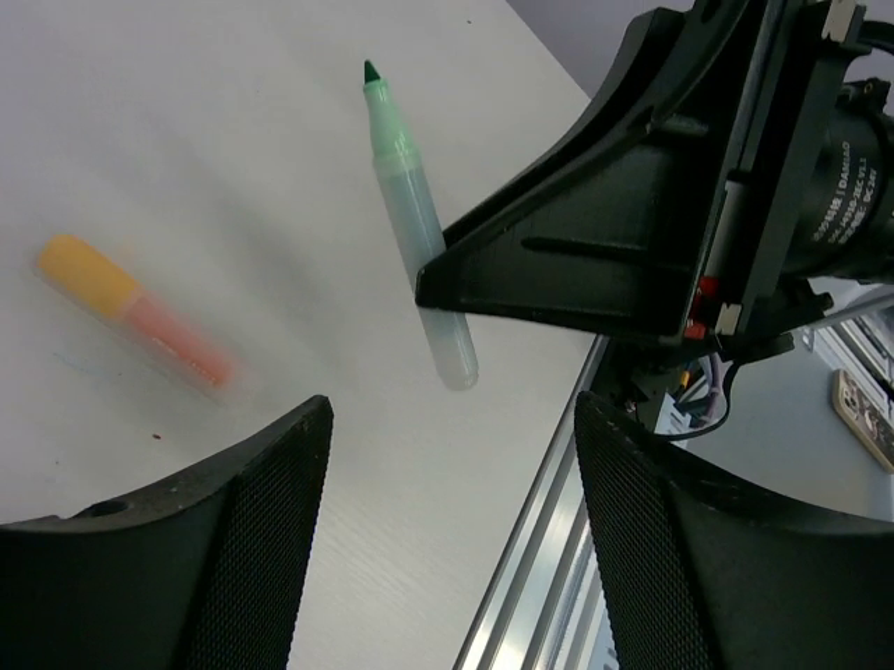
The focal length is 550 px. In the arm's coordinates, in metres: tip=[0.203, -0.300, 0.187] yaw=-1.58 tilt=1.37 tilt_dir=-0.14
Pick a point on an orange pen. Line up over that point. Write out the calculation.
Orange pen: pixel (91, 279)
Where the gripper would land: (271, 500)
Error right in the picture ≈ -0.104 m
Error up in the picture ≈ 0.088 m
Picture right, in the arm's axes = (cos(yaw), sin(yaw)) = (cos(-1.58), sin(-1.58)) = (-0.009, -1.000)
Picture up, in the arm's axes = (-sin(yaw), cos(yaw)) = (1.000, -0.009)
Move = error right × picture right + error up × picture up = -0.104 × (-0.009, -1.000) + 0.088 × (1.000, -0.009) = (0.089, 0.103) m
Goal = tip + move = (0.203, -0.300) + (0.089, 0.103) = (0.292, -0.197) m
Distance to move = √(0.089² + 0.103²) = 0.136 m
Lined up before moving (within 0.02 m)? 0.136 ≥ 0.02, so no
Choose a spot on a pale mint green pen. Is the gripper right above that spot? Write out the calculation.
Pale mint green pen: pixel (401, 180)
Where the gripper would land: (271, 500)
Error right in the picture ≈ -0.023 m (as if seen from straight overhead; perspective puts the point's pixel right of the landing spot)
Error up in the picture ≈ 0.060 m
Picture right, in the arm's axes = (cos(yaw), sin(yaw)) = (cos(-1.58), sin(-1.58)) = (-0.009, -1.000)
Picture up, in the arm's axes = (-sin(yaw), cos(yaw)) = (1.000, -0.009)
Move = error right × picture right + error up × picture up = -0.023 × (-0.009, -1.000) + 0.060 × (1.000, -0.009) = (0.060, 0.022) m
Goal = tip + move = (0.203, -0.300) + (0.060, 0.022) = (0.263, -0.278) m
Distance to move = √(0.060² + 0.022²) = 0.064 m
Lined up (within 0.02 m)? 0.064 ≥ 0.02, so no
